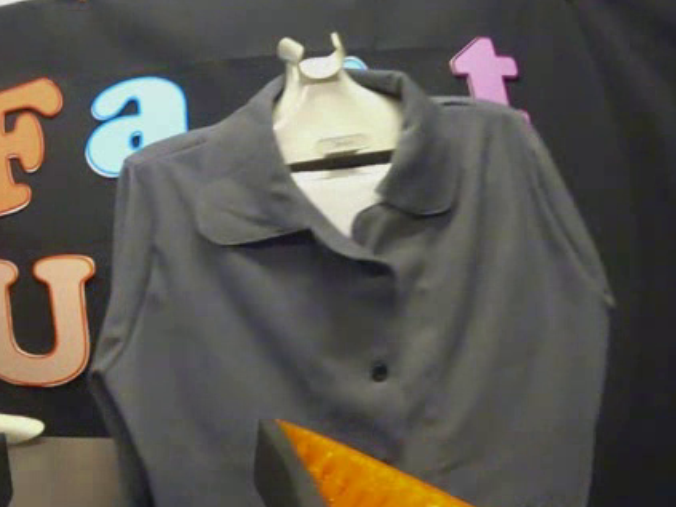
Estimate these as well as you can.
[INFO] pixel 55,375 depth from viewpoint: 37.6 inches.
[INFO] dark grey button-up shirt (x, y): 357,330
[INFO] farthest of pixel 330,327 and pixel 48,328: Pixel 48,328.
